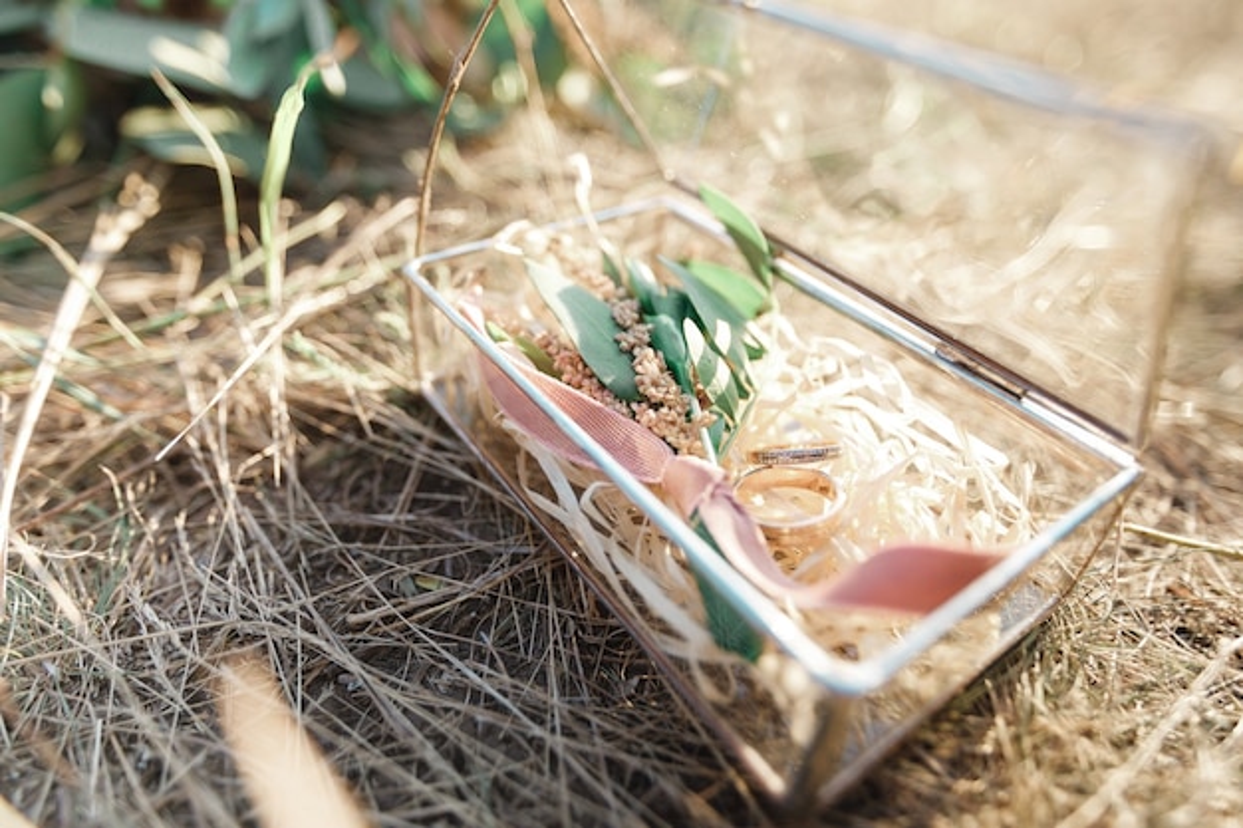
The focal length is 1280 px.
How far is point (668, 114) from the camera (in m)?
0.334
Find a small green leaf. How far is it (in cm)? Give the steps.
Location: (586, 328)
Edge pixels: (531, 261), (638, 398)
Apparent span = sqrt((638 - 531)^2 + (398 - 261)^2) = 174 px
Physical span: about 3.7 cm
Depth = focal length * physical span / apparent span = 1280 * 3.7 / 174 = 27.2 cm
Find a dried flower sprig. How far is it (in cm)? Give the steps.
Location: (660, 334)
Edge pixels: (495, 338), (771, 306)
Apparent span = sqrt((771 - 495)^2 + (338 - 306)^2) = 278 px
Physical span: about 5.9 cm
Depth = focal length * physical span / apparent span = 1280 * 5.9 / 278 = 27.2 cm
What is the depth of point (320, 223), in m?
0.401
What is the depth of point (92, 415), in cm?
32.3
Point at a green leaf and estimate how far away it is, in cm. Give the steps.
Location: (189, 145)
Edge pixels: (122, 124), (267, 149)
Apparent span = sqrt((267 - 122)^2 + (149 - 124)^2) = 147 px
Physical span: about 4.5 cm
Depth = focal length * physical span / apparent span = 1280 * 4.5 / 147 = 39.2 cm
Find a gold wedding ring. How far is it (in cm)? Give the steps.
Location: (791, 503)
Edge pixels: (735, 485), (836, 517)
Apparent span = sqrt((836 - 735)^2 + (517 - 485)^2) = 106 px
Physical span: about 2.2 cm
Depth = focal length * physical span / apparent span = 1280 * 2.2 / 106 = 26.6 cm
